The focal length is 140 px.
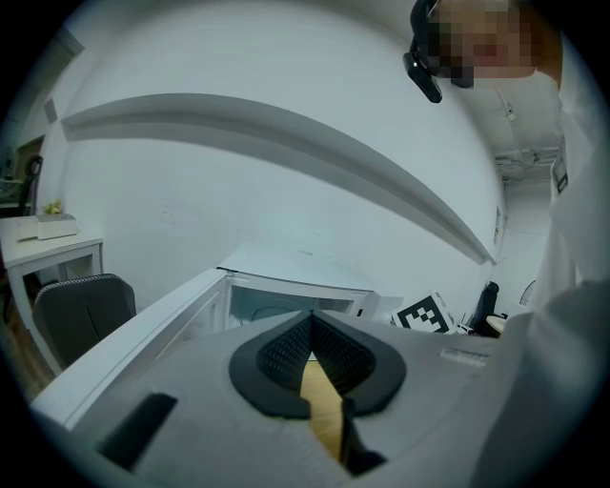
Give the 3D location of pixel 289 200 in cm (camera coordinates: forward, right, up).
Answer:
(61.8, -7.8, 18.5)

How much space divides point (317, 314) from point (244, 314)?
1.378 feet

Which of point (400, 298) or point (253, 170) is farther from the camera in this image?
point (253, 170)

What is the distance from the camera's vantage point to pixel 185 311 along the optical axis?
0.391 feet

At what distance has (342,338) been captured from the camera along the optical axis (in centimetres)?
7.3

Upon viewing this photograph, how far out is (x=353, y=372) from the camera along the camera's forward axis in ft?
0.21

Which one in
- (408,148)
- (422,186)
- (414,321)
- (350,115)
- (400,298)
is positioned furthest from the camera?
(422,186)

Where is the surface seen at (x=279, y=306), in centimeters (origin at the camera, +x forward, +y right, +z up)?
(51.5, -10.3, -24.4)

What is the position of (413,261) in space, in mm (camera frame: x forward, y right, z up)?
(849, 726, -131)

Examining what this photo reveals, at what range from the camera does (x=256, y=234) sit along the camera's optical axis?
0.60 m

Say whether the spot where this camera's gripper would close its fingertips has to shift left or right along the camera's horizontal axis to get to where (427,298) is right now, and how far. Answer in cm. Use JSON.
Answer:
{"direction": "right", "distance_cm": 14.6}

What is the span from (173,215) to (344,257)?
839 mm

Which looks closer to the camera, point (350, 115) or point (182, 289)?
point (182, 289)

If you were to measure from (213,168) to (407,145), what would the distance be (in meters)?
0.91

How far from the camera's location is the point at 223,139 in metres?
0.51

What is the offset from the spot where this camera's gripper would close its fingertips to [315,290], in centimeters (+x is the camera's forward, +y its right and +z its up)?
(18.9, 1.1, -4.9)

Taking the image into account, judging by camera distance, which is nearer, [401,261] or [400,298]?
[400,298]

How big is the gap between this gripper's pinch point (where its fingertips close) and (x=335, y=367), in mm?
46

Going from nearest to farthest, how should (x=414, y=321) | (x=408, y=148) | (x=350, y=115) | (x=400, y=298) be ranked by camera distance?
(x=414, y=321) < (x=400, y=298) < (x=350, y=115) < (x=408, y=148)

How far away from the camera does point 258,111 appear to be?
43.8 centimetres

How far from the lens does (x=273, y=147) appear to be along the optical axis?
1.863 ft

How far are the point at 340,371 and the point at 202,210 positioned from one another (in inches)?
27.49

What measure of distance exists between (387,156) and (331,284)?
0.59m

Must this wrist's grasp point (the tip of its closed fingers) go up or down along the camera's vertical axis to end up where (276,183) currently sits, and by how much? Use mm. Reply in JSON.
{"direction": "up", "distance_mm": 312}

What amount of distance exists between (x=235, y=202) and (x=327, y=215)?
1.360ft

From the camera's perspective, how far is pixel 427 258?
0.89 meters

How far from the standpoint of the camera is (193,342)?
0.06 metres
